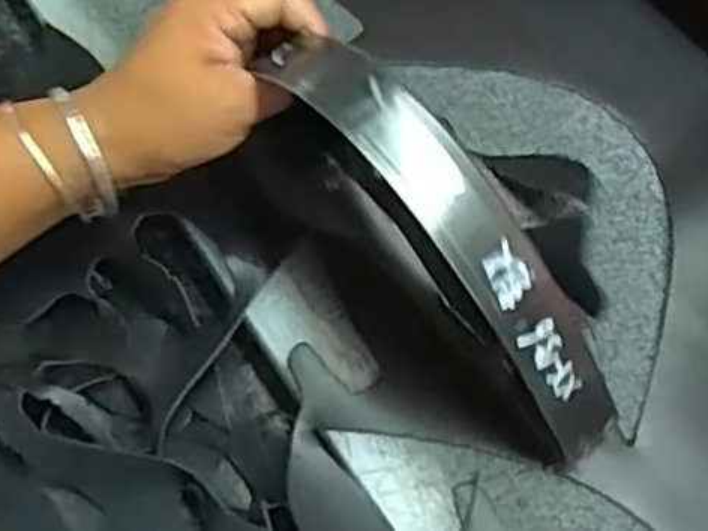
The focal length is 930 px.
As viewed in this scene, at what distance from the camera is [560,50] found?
21.44 inches

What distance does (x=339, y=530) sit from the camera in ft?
1.396

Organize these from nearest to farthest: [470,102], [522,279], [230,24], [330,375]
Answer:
[522,279]
[230,24]
[330,375]
[470,102]

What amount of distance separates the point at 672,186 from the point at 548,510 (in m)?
0.189

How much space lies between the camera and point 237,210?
490 millimetres

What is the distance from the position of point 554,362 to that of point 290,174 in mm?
167

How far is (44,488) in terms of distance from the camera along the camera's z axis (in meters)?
0.447

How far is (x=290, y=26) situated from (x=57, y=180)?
0.403 ft

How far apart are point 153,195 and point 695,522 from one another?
30.6 centimetres

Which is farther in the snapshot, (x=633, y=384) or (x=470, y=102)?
(x=470, y=102)

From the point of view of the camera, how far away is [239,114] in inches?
15.95

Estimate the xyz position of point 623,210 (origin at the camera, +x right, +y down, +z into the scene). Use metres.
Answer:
(0.143, -0.029, 0.489)

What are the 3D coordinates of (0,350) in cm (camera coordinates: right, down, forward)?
(-17.4, 4.2, 46.8)

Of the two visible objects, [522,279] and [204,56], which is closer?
[522,279]

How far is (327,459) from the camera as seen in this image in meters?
0.438

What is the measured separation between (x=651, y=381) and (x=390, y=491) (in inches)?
5.37

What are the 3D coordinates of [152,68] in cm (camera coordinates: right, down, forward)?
(-8.5, -8.3, 39.8)

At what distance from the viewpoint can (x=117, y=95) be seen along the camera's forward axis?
40.5 centimetres

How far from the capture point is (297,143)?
1.497 feet

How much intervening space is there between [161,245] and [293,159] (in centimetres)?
10.3

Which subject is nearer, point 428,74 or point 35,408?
point 35,408

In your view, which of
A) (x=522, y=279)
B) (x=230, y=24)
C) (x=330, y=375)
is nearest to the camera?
(x=522, y=279)

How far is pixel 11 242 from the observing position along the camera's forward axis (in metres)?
0.422
